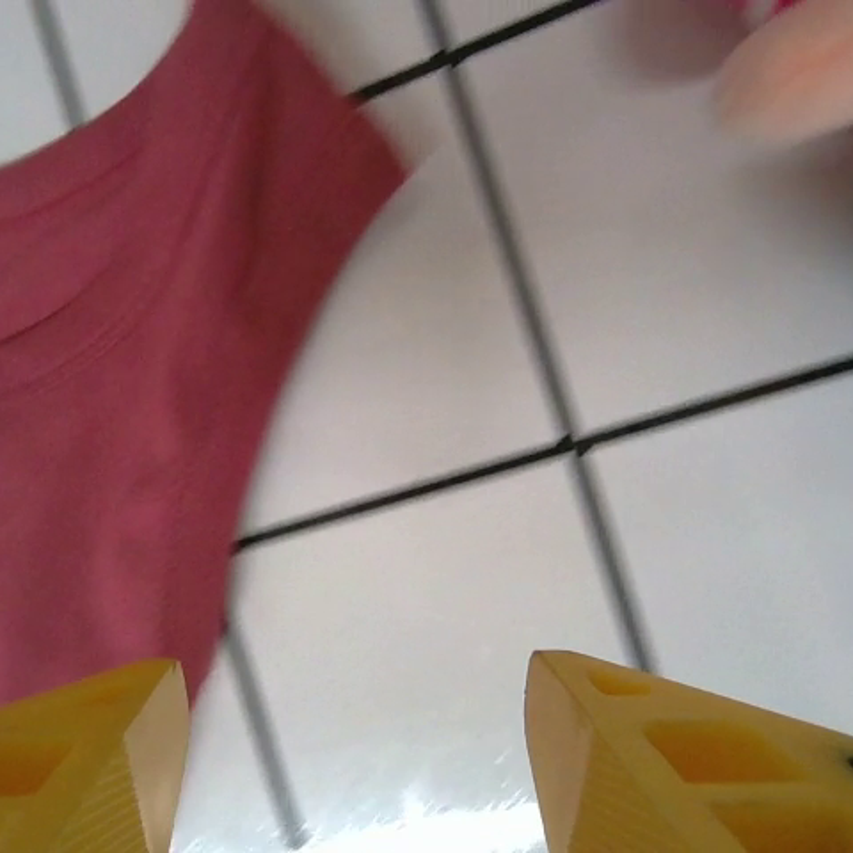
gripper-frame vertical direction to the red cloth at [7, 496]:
down
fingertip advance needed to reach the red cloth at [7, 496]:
4.2in
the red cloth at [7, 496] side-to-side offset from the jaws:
left by 3.9in
